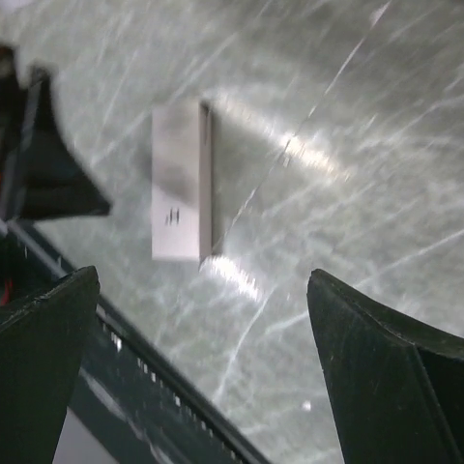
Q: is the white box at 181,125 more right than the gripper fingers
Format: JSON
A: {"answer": false}
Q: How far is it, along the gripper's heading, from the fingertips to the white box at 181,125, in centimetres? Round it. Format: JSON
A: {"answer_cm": 26}
